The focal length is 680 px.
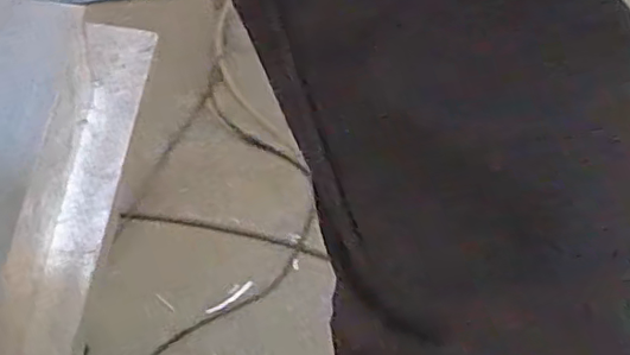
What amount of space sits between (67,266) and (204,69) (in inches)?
32.59

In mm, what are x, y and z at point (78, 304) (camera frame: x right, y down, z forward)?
(-194, 105, 546)

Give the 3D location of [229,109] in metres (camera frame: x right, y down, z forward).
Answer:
(-0.166, -0.131, 1.300)

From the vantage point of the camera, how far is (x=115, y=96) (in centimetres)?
64.4

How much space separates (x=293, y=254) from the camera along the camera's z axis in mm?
1188

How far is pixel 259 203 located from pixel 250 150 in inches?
4.28

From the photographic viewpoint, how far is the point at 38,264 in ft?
1.78

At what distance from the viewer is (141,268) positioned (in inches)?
44.95

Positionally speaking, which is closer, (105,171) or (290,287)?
(105,171)

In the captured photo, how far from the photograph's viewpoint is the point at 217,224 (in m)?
1.22

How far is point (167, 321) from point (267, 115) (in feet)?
1.37

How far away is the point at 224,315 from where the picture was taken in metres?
1.13

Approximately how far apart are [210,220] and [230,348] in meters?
0.23

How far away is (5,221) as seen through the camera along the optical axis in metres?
0.47

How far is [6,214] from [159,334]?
2.178ft

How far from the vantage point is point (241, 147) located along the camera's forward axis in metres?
1.27

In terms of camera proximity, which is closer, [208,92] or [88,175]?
[88,175]

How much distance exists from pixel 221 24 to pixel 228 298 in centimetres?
55.2

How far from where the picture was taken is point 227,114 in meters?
1.30

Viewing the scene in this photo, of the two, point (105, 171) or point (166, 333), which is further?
point (166, 333)

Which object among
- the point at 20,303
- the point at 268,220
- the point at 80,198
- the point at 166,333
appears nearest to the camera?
the point at 20,303

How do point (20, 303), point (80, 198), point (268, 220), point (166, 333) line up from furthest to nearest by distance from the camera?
point (268, 220) → point (166, 333) → point (80, 198) → point (20, 303)

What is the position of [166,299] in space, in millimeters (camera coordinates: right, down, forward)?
(-248, 202, 1124)
